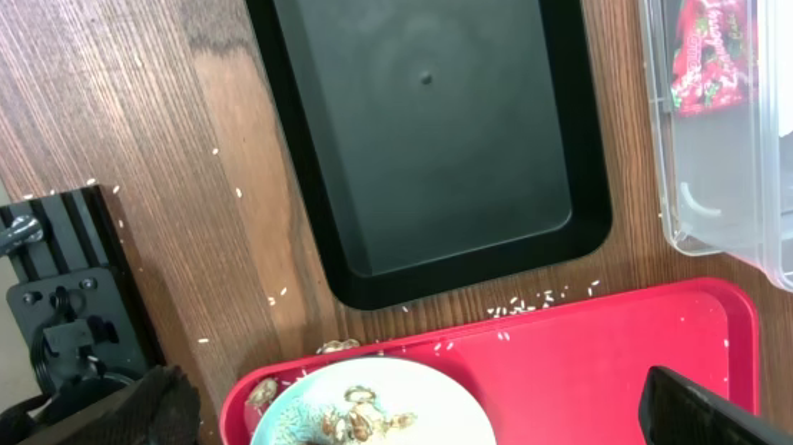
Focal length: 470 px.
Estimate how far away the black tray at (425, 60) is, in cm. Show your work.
Actual size ~ 20.9 cm
Edge pixels: (288, 143), (589, 68)
Size in pixels = sqrt((589 - 288)**2 + (143 - 68)**2) = 310 px
Depth = focal length * actual size / size in pixels = 470 * 20.9 / 310 = 31.7 cm
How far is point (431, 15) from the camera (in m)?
0.303
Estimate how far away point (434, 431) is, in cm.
35.4
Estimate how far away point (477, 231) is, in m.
0.334
